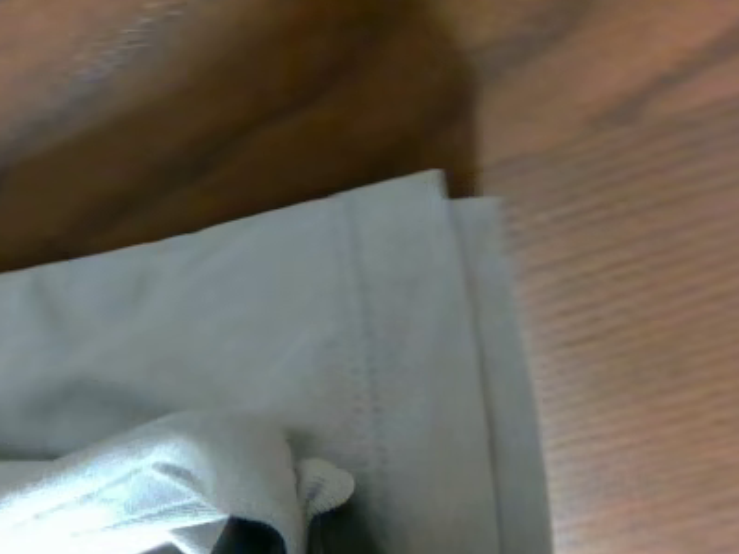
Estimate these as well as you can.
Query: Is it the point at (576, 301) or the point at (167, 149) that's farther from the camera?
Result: The point at (576, 301).
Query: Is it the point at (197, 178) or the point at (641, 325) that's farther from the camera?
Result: The point at (641, 325).
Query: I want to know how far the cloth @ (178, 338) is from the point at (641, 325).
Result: It's about 0.111 meters.
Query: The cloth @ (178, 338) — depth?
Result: Close to 0.133 meters.
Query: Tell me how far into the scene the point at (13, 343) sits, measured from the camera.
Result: 0.135 meters, roughly.
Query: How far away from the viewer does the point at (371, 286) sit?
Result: 0.130 meters, roughly.
